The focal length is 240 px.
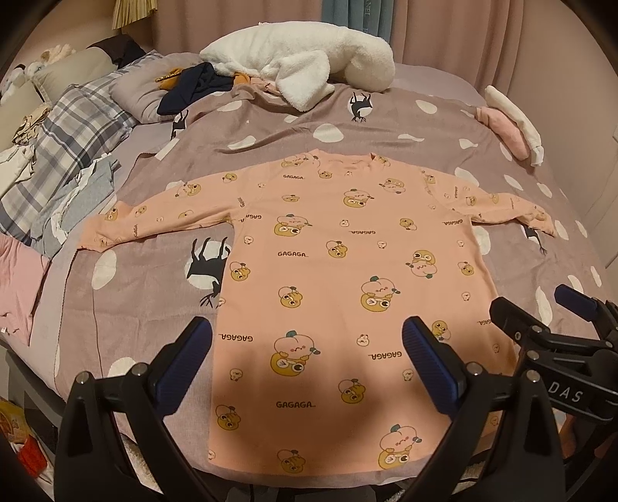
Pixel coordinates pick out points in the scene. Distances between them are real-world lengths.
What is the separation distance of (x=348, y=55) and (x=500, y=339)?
0.682 m

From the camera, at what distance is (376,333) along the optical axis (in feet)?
0.729

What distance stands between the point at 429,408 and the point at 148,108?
38.91 inches

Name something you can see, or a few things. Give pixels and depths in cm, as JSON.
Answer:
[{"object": "peach shirt", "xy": [348, 277], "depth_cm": 26.1}]

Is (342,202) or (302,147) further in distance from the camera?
(302,147)

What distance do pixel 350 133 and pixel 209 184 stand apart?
32.3cm

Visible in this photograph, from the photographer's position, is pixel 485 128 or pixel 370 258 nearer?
pixel 370 258

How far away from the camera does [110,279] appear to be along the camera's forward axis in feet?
0.819

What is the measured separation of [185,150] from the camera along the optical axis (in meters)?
0.422

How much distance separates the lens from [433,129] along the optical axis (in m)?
0.505

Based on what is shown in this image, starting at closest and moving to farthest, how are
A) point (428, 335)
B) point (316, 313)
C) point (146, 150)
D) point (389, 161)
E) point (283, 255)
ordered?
point (428, 335) < point (316, 313) < point (283, 255) < point (389, 161) < point (146, 150)

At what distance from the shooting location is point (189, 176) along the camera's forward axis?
38.2 centimetres

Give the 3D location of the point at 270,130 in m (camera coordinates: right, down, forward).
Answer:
(-0.088, -0.276, 0.482)

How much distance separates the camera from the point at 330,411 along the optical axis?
0.587 feet

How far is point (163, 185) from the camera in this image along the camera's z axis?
1.204 feet

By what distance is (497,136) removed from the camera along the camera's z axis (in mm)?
502

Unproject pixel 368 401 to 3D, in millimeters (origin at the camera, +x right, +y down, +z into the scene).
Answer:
(54, 137, 183)

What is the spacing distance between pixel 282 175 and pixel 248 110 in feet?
0.983
